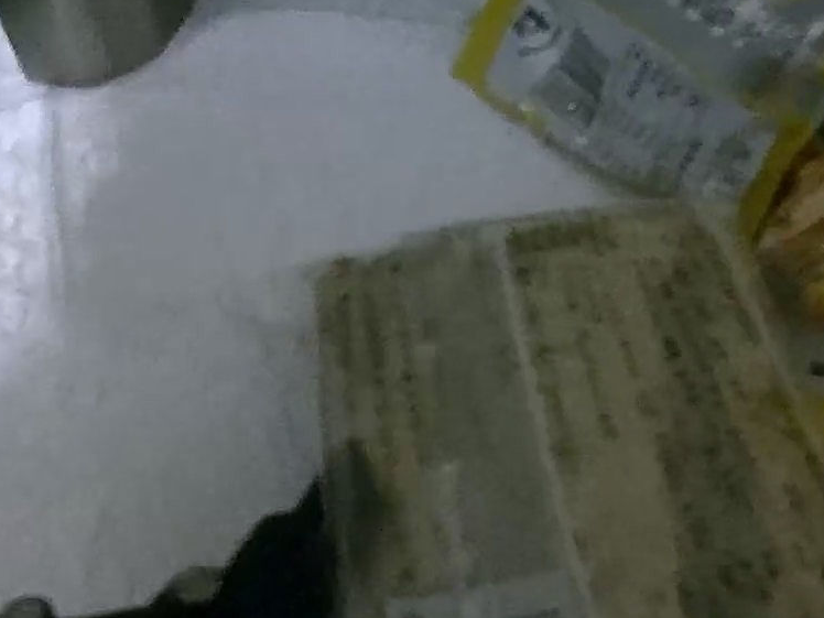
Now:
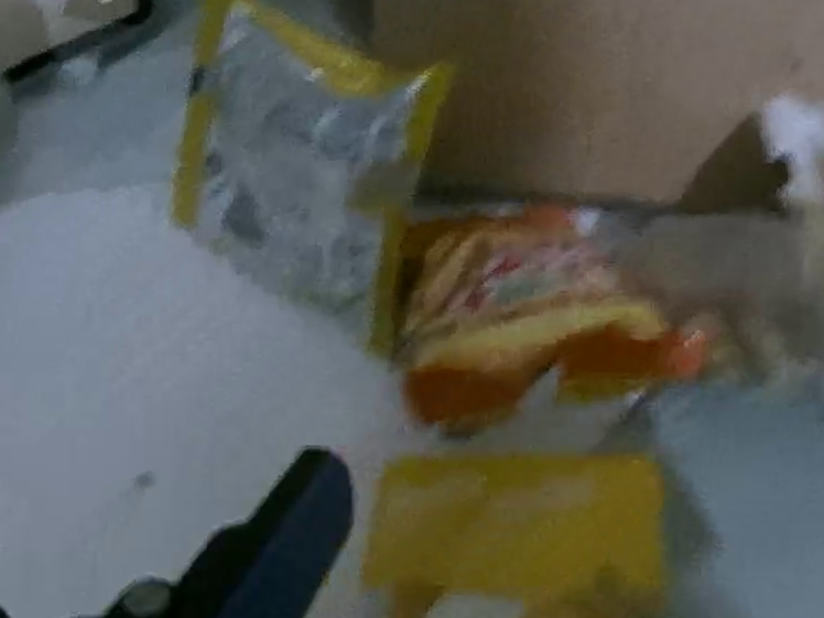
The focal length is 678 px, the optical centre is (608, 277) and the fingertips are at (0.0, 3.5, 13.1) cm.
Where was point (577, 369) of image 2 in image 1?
out of view
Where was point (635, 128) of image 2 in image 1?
out of view
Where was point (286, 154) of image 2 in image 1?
[680, 31]
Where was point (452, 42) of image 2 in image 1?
out of view
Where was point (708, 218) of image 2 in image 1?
out of view
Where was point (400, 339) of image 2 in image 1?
[758, 253]
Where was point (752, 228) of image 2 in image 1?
out of view
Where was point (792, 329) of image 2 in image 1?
out of view
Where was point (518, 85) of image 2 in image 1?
out of view
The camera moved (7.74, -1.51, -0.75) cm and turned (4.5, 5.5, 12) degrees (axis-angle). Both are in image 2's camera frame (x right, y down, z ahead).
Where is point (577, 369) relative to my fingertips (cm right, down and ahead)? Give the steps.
Match in image 1: out of view, so can't triangulate
Estimated depth ≈ 14.8 cm
Right of the camera = (x − centre x) × depth ÷ focal length = (577 − 608) × 14.8 ÷ 678 = -0.7 cm
Down from the camera = (y − centre y) × depth ÷ focal length = (369 − 277) × 14.8 ÷ 678 = 2.0 cm
Offset = (right, down, depth) − fingertips = (-0.7, 2.0, 14.8) − (0.0, 3.5, 13.1) = (-0.7, -1.5, 1.7) cm
Between the fingers? no
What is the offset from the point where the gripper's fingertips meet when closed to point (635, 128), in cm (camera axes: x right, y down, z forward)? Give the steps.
Match in image 1: out of view, so can't triangulate
Estimated depth ≈ 19.9 cm
Right of the camera = (x − centre x) × depth ÷ focal length = (635 − 608) × 19.9 ÷ 678 = 0.8 cm
Down from the camera = (y − centre y) × depth ÷ focal length = (128 − 277) × 19.9 ÷ 678 = -4.4 cm
Offset = (right, down, depth) − fingertips = (0.8, -4.4, 19.9) − (0.0, 3.5, 13.1) = (0.8, -7.9, 6.8) cm
Between the fingers? no
